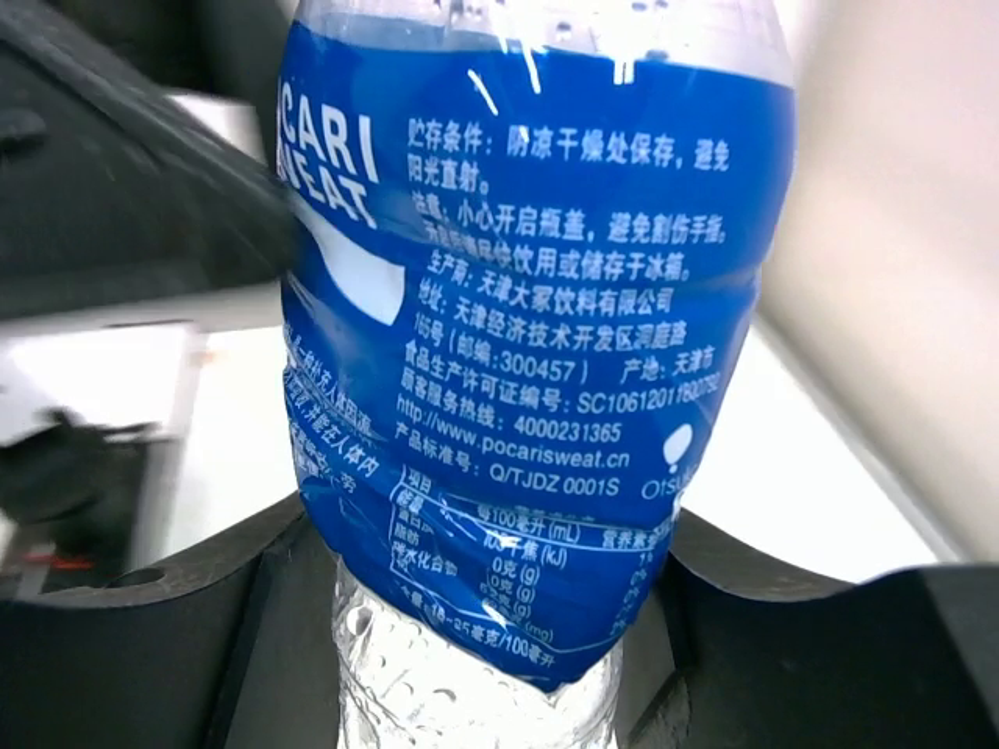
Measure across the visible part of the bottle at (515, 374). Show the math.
Actual size ≈ 5.8 cm
Opposite edges: (284, 374), (731, 374)
Apparent size = 731 - 284 = 447 px
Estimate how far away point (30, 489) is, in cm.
43.8
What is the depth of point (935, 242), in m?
0.606
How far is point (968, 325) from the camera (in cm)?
58.0
